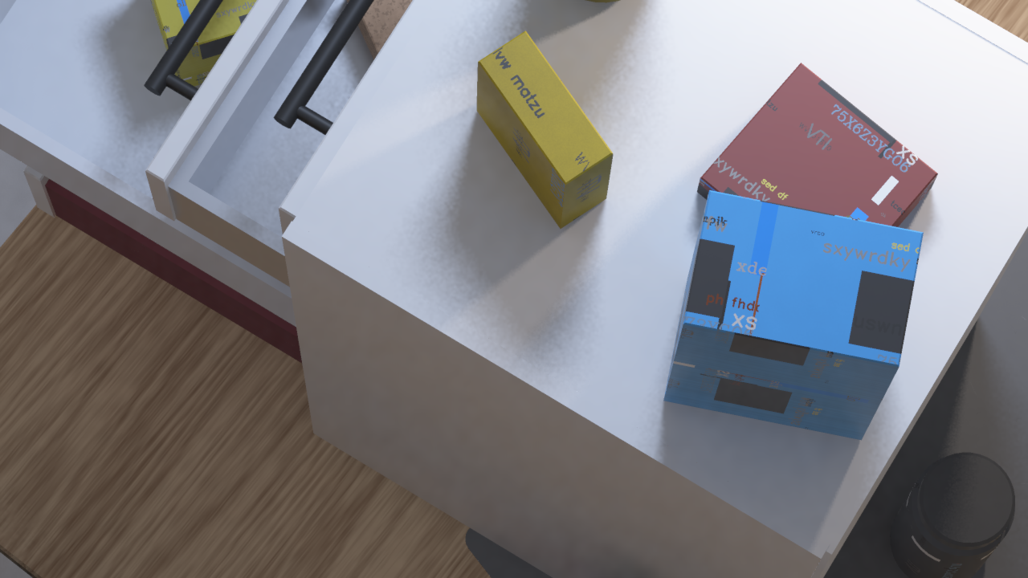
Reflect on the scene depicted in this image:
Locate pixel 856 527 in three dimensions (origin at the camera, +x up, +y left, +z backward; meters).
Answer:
(-0.149, -0.214, -2.488)

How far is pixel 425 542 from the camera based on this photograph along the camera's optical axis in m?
2.482

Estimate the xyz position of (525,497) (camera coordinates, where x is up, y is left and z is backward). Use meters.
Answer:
(-0.119, -0.007, -2.281)

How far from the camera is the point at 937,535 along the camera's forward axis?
2343mm

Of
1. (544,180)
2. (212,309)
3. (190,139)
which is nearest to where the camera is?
(544,180)

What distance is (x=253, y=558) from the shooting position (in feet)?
8.131

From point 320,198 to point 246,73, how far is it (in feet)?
0.553

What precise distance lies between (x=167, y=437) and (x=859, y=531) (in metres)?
0.437

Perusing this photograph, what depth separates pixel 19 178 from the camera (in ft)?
11.518

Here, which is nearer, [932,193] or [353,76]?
[932,193]

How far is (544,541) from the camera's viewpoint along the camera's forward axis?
2.377 meters

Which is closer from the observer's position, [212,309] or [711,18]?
[711,18]

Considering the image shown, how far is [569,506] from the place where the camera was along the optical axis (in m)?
2.230

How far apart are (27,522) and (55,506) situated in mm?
20

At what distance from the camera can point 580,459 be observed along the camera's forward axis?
6.868 ft

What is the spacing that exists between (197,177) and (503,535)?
1.268 ft

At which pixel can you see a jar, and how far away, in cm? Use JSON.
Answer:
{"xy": [953, 518], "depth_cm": 234.3}

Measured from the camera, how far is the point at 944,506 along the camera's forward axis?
2345 millimetres
